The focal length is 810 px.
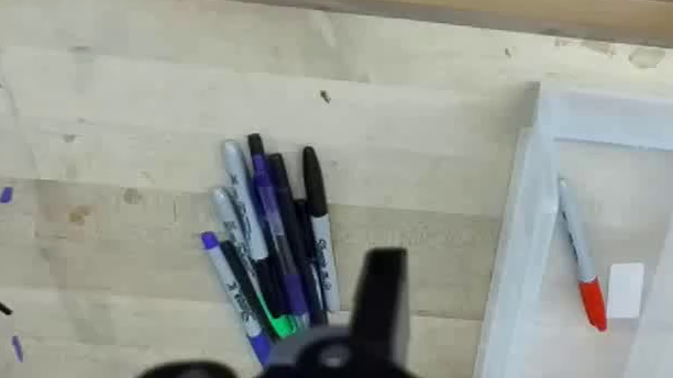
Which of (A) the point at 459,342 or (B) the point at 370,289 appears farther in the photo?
(A) the point at 459,342

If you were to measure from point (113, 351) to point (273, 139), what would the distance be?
0.737 feet

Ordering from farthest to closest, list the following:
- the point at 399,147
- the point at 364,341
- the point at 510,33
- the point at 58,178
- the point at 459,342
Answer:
the point at 459,342 > the point at 58,178 > the point at 399,147 > the point at 510,33 > the point at 364,341

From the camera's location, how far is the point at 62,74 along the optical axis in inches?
21.45

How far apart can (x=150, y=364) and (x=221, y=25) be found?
285 millimetres

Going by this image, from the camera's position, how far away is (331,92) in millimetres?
532

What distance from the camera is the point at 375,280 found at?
0.14 m

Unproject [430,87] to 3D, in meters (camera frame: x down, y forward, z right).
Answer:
(-0.066, 0.524, 0.062)

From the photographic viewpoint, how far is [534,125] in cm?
51.7

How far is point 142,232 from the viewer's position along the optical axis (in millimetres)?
597

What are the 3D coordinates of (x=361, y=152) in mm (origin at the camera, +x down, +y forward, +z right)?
(-25, 550, 18)

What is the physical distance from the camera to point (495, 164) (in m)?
0.55

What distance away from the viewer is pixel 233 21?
1.694 ft

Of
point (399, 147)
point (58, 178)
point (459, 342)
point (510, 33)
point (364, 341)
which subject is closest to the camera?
point (364, 341)

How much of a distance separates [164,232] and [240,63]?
0.14 m

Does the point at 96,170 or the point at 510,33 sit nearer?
the point at 510,33

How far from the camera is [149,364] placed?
65.9 cm

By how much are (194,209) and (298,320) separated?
0.353 ft

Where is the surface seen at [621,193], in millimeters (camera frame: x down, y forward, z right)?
(3, 544, 200)

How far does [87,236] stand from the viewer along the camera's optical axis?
1.978 ft

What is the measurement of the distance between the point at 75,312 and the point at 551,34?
0.40 meters

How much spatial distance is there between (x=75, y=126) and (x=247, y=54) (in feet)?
0.41

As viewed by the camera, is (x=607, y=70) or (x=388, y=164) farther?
(x=388, y=164)
